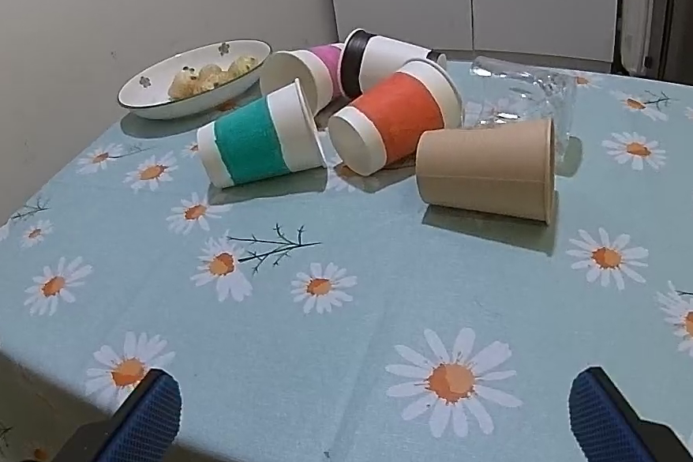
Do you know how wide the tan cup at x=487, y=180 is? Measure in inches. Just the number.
2.2

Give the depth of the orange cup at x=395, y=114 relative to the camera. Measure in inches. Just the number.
13.9

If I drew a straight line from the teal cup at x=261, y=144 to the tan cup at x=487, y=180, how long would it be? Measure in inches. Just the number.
6.7

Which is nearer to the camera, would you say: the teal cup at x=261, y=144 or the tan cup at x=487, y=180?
tan cup

